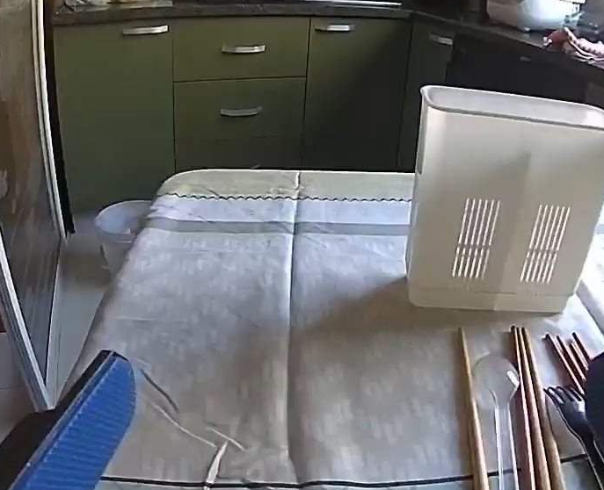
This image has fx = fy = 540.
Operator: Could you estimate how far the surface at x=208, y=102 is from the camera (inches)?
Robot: 71.1 inches
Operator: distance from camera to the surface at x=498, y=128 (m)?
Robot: 0.328 metres
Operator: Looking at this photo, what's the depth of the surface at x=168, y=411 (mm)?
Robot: 312 millimetres
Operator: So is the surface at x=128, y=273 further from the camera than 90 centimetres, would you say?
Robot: no
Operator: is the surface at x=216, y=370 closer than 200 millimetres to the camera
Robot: no
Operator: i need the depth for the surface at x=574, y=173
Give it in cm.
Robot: 33.7 centimetres
